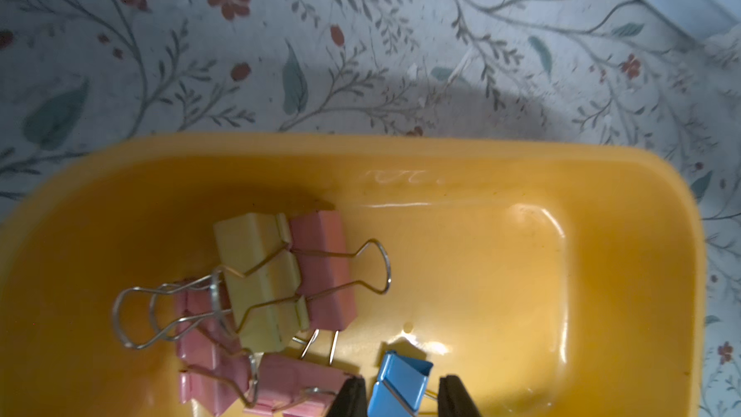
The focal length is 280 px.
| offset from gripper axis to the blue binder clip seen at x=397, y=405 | 0.001 m left, 0.054 m down |
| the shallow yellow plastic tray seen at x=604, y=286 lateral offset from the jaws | 0.120 m right |
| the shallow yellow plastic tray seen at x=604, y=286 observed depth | 0.162 m |
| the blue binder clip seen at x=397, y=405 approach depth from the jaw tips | 0.030 m |
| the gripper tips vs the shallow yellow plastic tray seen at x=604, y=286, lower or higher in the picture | lower |
